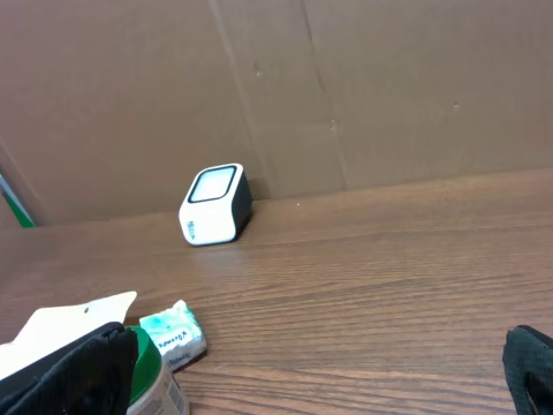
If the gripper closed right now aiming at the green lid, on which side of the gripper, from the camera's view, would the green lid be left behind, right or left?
Left
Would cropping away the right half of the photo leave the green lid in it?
Yes
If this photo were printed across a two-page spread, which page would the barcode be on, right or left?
Left
